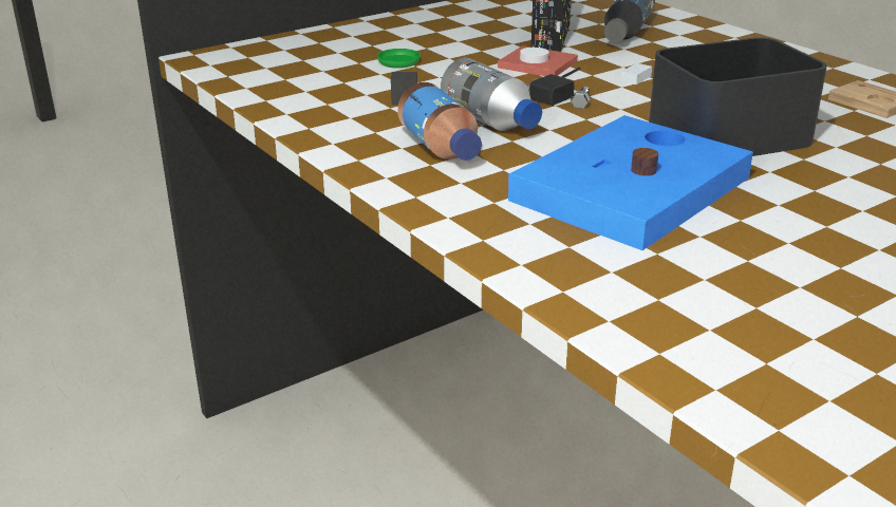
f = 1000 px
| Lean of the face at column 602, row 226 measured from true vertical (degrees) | 0 deg |
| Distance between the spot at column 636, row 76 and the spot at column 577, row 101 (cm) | 11.6 centimeters |
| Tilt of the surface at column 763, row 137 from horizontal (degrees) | 90 deg |
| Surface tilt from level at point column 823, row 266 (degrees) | 0 deg |
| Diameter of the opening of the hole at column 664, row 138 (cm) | 4.1 centimeters |
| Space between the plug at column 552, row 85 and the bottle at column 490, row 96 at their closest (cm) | 5.1 centimeters |
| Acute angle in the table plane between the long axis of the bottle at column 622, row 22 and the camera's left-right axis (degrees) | 70 deg |
